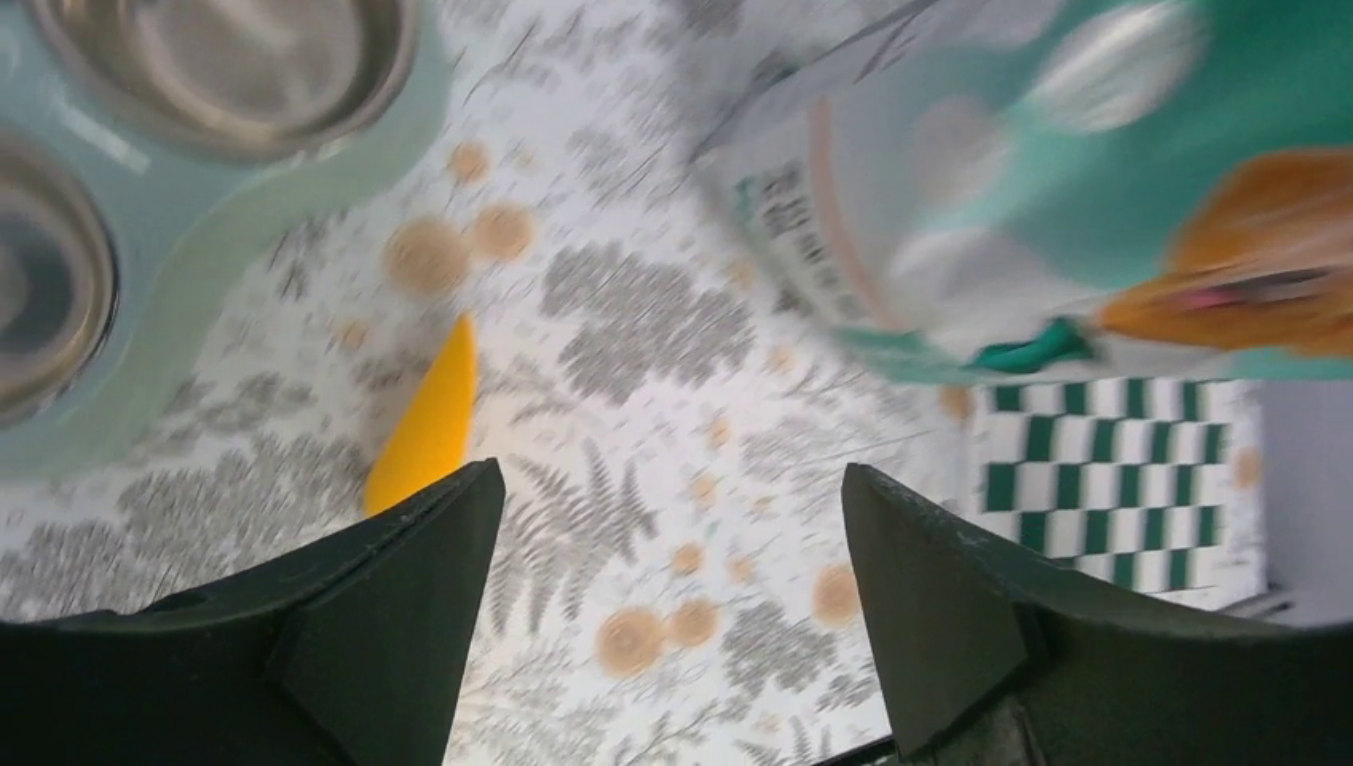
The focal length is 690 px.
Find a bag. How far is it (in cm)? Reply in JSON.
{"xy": [1036, 184], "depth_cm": 23.4}
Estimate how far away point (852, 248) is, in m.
0.303
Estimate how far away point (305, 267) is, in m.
0.324
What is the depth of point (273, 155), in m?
0.272
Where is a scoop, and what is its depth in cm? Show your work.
Pixel: (429, 439)
Opposite edges: (407, 410), (466, 444)
Size in the image = √((466 - 407)² + (444 - 410)²) = 68 px
True size ≈ 3.1 cm
Depth = focal length · true size / size in the image = 690 · 3.1 / 68 = 31.5 cm
